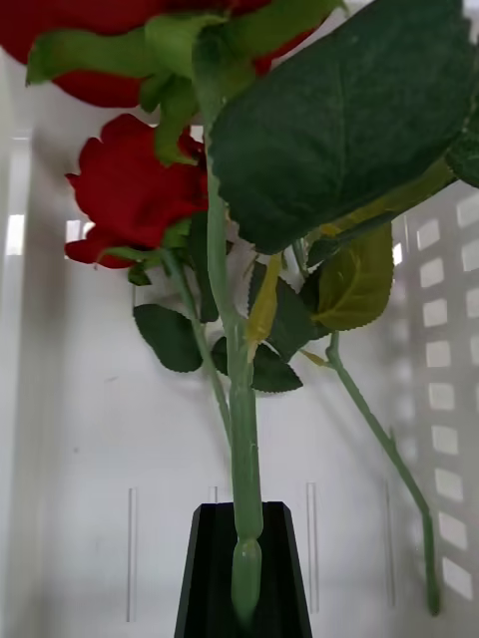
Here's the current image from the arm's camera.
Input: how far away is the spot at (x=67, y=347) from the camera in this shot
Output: Maybe 9.6in.
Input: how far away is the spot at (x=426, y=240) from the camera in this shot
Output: Maybe 9.6in.
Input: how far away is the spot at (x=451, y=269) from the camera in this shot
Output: Maybe 8.7in.
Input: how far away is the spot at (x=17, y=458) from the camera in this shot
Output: Maybe 8.2in.
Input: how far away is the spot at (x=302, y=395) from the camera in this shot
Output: Maybe 9.7in.
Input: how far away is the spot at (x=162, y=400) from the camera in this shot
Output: Maybe 9.5in.
